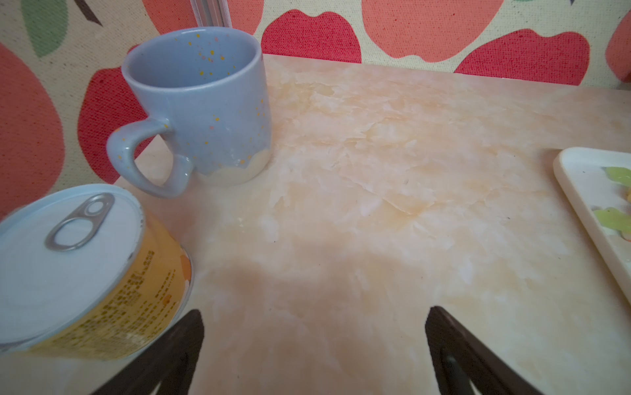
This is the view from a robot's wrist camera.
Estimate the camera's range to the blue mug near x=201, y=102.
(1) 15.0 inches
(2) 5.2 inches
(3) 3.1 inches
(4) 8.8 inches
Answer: (2)
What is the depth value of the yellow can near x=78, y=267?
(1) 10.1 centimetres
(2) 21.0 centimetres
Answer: (1)
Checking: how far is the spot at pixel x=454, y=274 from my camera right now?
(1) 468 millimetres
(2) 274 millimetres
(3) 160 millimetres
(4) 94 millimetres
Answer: (3)
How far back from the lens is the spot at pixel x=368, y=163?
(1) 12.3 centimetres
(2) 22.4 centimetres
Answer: (2)
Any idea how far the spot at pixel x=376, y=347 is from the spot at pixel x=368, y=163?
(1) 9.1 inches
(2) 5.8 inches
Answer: (2)
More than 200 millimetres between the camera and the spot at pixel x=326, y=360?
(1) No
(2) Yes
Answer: (1)
